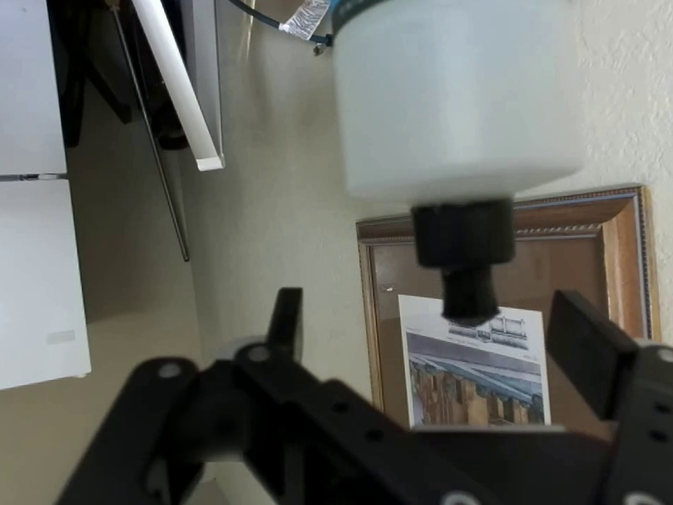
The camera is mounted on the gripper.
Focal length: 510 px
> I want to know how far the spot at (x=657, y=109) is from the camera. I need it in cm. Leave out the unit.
35.6
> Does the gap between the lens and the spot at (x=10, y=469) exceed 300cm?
nope
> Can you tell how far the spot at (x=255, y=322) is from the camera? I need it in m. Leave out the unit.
1.305
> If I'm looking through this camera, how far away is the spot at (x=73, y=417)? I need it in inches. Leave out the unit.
65.8
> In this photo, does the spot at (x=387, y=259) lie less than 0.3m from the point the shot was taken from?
nope
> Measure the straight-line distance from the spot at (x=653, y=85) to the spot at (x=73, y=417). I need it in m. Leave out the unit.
1.822
